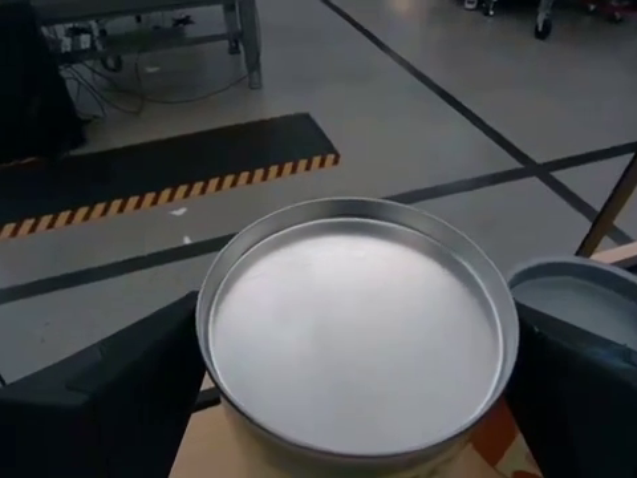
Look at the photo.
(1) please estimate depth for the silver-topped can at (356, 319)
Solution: 3.7 in from the camera.
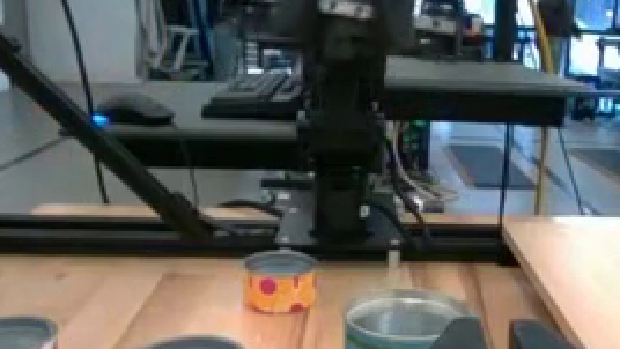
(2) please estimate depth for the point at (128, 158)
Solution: 30.3 in from the camera.
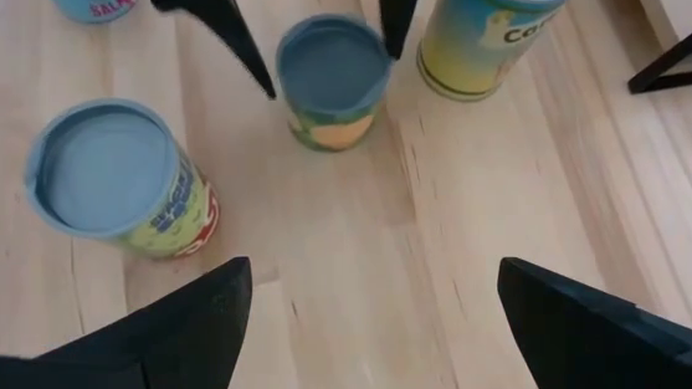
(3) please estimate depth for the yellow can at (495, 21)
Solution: 8.5 in from the camera.
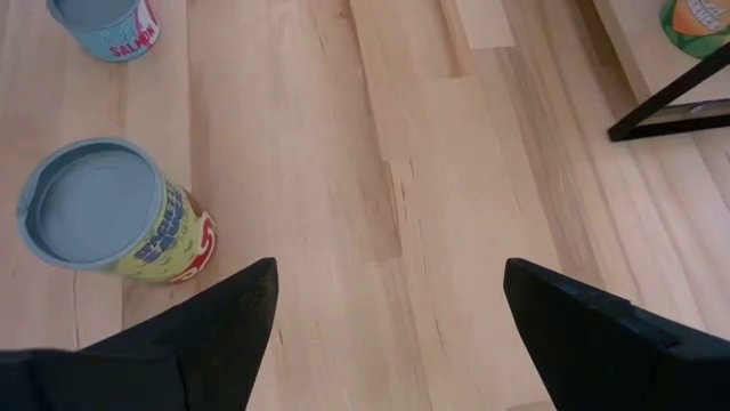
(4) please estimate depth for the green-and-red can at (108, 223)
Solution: 6.8 in from the camera.
